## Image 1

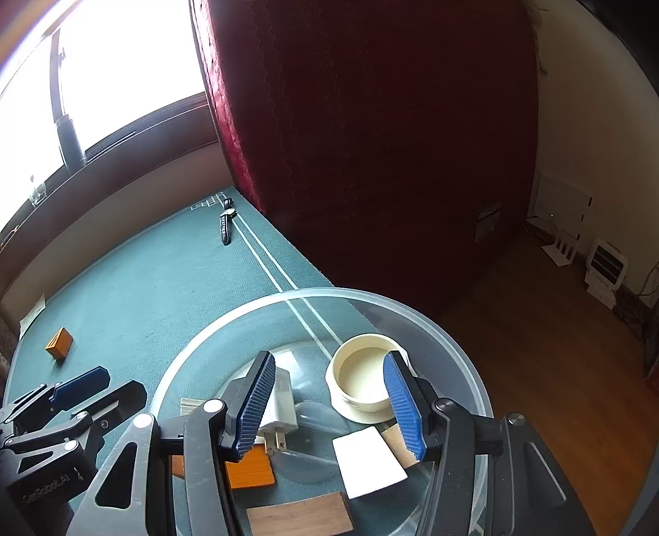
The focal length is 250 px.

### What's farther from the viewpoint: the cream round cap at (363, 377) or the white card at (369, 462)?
The cream round cap.

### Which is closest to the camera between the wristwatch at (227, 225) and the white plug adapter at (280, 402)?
The white plug adapter.

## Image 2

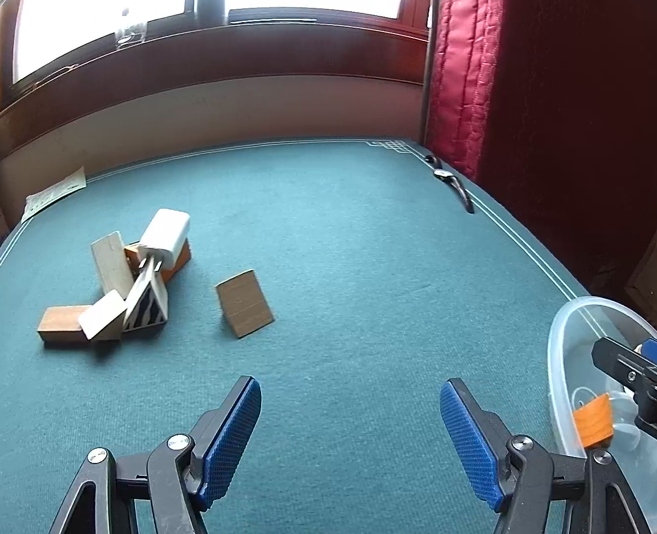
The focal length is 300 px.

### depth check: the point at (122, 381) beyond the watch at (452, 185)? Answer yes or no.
No.

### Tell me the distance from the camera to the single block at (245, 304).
200mm.

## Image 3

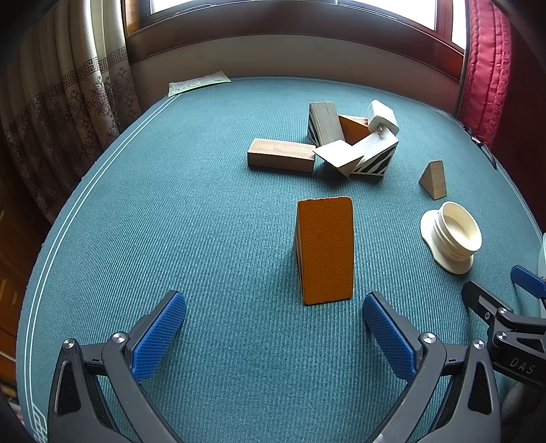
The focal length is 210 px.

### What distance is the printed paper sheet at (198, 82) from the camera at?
380mm.

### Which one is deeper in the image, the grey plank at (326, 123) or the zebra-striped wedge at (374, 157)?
The grey plank.

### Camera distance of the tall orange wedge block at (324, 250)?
107mm.

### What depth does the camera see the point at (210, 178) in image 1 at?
557mm.

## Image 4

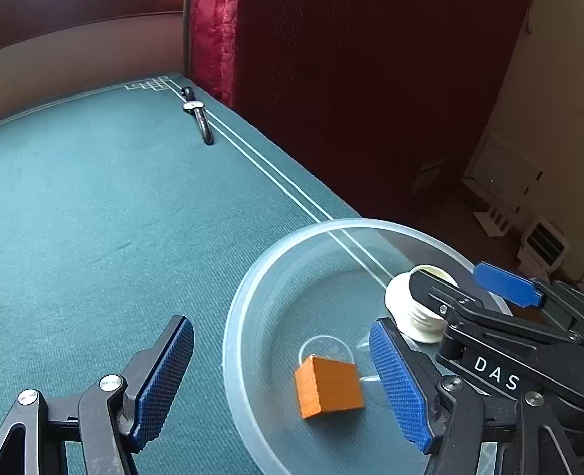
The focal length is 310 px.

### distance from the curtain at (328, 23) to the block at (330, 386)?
496mm.

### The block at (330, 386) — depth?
147mm.

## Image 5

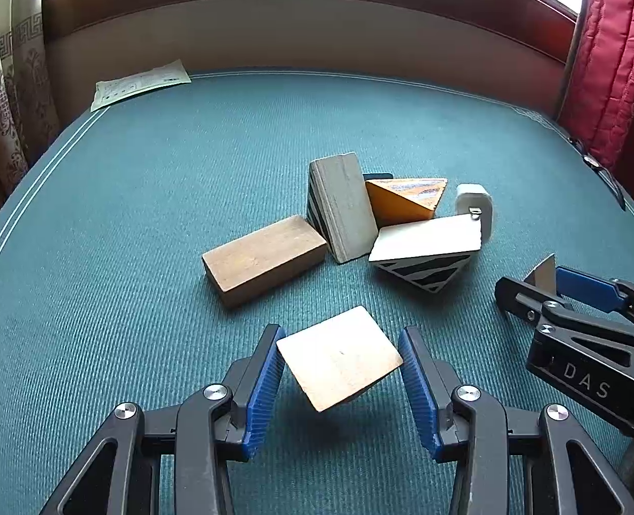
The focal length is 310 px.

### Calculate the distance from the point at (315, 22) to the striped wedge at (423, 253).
445mm.

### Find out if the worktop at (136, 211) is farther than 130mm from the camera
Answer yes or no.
Yes.

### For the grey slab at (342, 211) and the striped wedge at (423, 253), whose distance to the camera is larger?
The grey slab.

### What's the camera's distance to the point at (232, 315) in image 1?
193mm.

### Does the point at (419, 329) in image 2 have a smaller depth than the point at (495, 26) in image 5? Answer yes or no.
Yes.

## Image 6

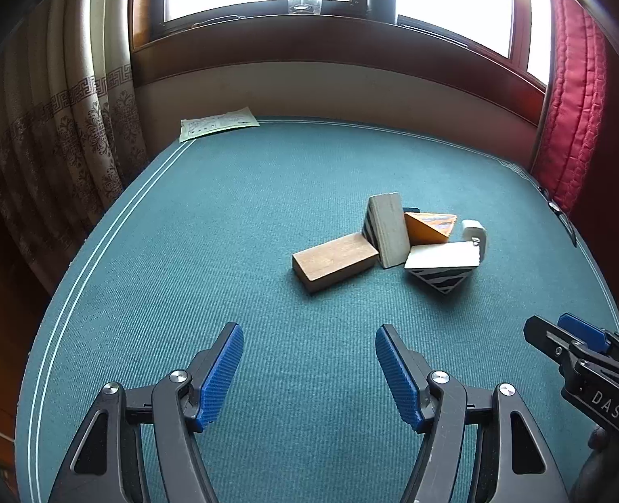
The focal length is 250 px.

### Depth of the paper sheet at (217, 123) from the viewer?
399mm.

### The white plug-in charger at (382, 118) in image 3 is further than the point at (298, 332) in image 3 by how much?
57mm.

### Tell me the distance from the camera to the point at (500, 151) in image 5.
291mm.

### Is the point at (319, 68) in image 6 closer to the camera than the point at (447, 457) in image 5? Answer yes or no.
No.

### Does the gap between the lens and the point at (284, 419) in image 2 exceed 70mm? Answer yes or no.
Yes.

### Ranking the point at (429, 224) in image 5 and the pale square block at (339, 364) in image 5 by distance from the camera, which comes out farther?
The point at (429, 224) in image 5.

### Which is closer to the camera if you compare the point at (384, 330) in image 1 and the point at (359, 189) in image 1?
The point at (384, 330) in image 1.

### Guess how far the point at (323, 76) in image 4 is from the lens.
478mm.

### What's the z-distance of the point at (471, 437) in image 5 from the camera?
59mm.

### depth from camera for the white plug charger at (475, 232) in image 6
170mm.

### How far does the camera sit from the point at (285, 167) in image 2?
419mm.

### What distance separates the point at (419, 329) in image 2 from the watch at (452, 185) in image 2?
288mm.

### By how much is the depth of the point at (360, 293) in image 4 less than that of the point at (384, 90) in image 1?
167mm.

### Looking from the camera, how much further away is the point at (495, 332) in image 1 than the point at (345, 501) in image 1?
804mm.

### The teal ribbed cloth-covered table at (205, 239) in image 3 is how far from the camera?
138mm.

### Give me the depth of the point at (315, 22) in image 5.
391mm.

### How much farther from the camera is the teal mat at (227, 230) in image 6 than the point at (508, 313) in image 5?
59mm.

